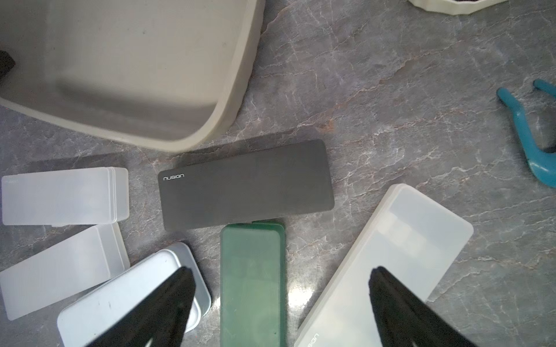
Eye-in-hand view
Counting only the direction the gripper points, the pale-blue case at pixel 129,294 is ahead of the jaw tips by 75 millimeters.
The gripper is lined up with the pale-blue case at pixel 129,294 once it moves 173 millimeters left and 131 millimeters down.
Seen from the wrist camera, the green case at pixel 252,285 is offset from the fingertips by 28 millimeters left.
